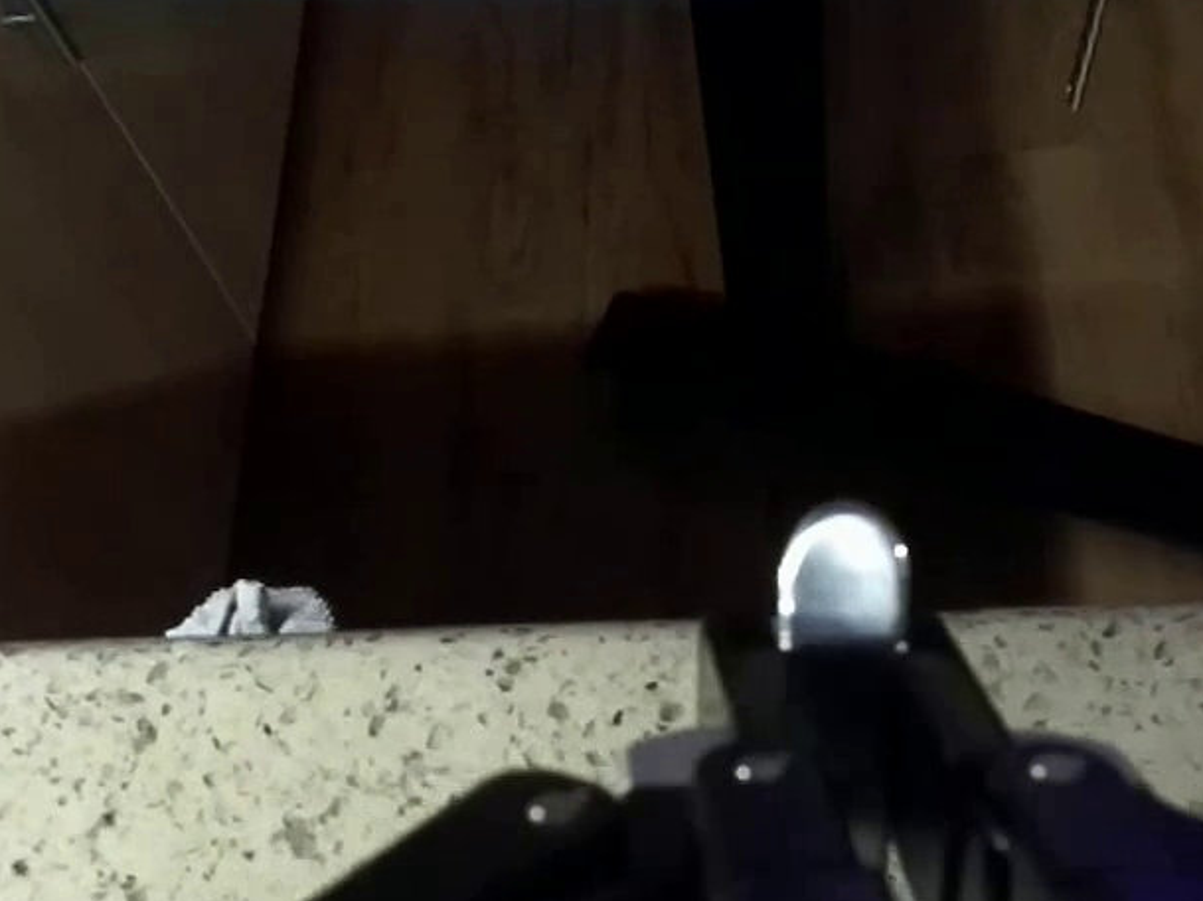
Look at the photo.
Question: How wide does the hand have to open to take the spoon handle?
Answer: 0.014 m.

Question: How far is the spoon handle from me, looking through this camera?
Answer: 0.159 m.

